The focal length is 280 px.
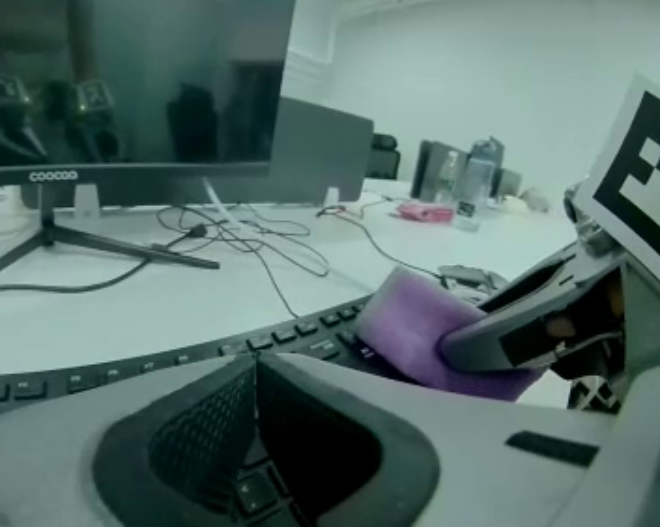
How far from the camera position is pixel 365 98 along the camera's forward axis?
3242 millimetres

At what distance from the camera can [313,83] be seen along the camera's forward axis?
3512 mm

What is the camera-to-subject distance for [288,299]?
297 mm

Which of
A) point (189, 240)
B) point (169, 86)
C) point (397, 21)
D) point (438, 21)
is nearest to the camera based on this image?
point (169, 86)

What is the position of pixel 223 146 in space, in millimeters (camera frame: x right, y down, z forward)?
(-134, -152, 327)

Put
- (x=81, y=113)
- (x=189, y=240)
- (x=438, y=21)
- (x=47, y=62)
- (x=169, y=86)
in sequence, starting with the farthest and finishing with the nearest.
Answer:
(x=438, y=21) → (x=189, y=240) → (x=169, y=86) → (x=81, y=113) → (x=47, y=62)

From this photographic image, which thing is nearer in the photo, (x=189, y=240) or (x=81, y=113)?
(x=81, y=113)

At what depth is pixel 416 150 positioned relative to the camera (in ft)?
10.047

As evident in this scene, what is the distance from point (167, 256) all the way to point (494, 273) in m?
0.428

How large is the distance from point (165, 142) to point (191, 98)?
6.2 centimetres

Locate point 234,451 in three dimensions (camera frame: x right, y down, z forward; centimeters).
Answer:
(-3.0, 6.8, 9.0)

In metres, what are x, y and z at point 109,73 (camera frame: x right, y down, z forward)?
(-0.192, -0.171, 0.166)

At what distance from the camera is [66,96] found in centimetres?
14.2

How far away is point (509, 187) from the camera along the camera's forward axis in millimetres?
2207

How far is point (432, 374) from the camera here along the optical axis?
0.193 meters

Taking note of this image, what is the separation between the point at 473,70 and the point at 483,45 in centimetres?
27.5

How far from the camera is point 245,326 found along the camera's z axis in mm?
241

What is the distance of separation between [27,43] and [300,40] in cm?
395.3

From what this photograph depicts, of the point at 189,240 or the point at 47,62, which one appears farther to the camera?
the point at 189,240

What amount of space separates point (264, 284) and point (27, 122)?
0.936 feet

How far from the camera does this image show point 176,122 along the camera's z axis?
25.2 cm

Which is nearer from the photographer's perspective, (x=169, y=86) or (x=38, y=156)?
(x=38, y=156)

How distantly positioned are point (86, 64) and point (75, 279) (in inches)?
8.34
